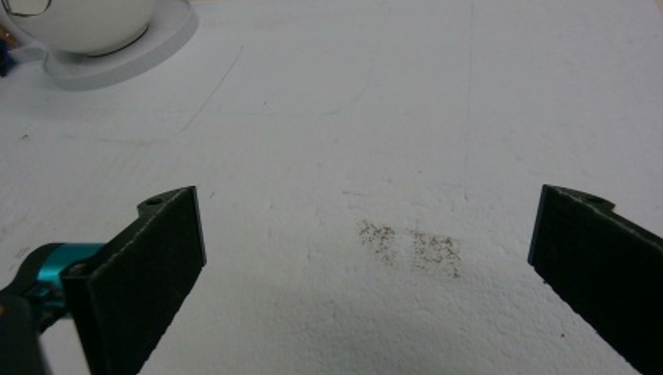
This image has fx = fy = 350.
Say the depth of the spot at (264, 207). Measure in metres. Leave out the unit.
0.203
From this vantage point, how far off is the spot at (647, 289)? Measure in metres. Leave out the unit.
0.063
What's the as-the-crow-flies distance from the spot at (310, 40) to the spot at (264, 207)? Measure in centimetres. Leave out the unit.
18.2
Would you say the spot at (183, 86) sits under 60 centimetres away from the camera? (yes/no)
Yes.
